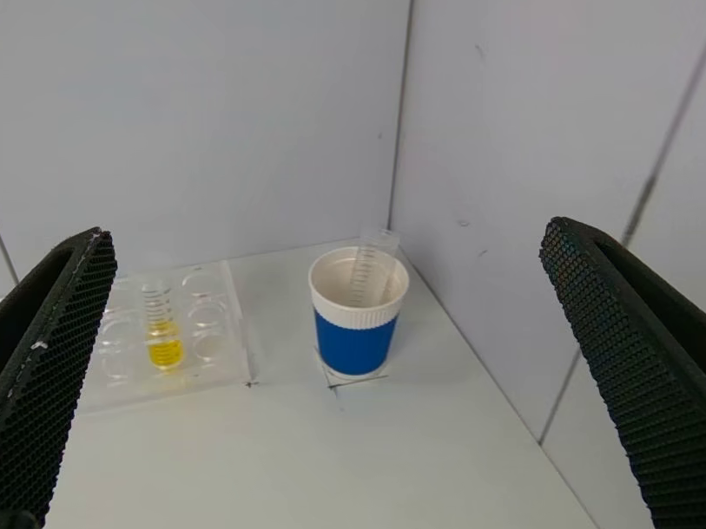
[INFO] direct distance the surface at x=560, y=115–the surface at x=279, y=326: 29.5cm.
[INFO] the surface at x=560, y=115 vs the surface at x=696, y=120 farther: The surface at x=560, y=115.
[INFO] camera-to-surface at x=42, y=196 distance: 48.8cm.
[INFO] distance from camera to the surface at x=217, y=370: 46.0cm.
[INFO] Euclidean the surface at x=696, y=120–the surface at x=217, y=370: 35.9cm.
